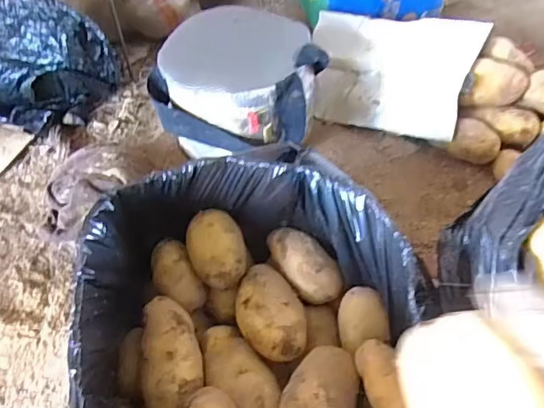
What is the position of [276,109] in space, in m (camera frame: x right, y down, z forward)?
(0.007, -0.157, 0.825)

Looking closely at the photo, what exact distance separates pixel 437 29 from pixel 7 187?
2.762 feet

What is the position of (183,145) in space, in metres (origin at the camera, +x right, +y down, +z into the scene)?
(-0.165, -0.109, 0.927)

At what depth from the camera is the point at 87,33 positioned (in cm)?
88.2

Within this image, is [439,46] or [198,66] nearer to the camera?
[198,66]

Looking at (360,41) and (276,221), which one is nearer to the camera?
(276,221)

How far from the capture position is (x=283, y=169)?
0.56 m

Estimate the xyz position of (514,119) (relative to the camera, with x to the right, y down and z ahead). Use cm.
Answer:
(44.0, -15.4, 90.8)

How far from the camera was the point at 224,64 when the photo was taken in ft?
2.61

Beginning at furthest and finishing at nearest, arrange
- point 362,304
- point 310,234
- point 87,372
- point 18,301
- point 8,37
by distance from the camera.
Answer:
point 8,37 > point 18,301 > point 310,234 > point 362,304 > point 87,372

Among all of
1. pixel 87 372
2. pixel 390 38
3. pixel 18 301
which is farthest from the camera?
pixel 390 38

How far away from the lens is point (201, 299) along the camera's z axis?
0.60 meters

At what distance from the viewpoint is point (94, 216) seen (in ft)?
1.68

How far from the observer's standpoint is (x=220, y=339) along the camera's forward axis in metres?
0.56

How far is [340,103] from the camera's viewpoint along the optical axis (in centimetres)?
99.5

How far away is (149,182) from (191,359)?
194 millimetres

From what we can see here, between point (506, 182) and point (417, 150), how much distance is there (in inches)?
17.09

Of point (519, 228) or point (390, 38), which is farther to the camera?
point (390, 38)

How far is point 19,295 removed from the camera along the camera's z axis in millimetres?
770

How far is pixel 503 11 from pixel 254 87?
0.82 metres

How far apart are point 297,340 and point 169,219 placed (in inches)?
8.91

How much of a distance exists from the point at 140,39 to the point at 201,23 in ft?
1.38

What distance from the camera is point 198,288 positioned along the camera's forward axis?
593 millimetres
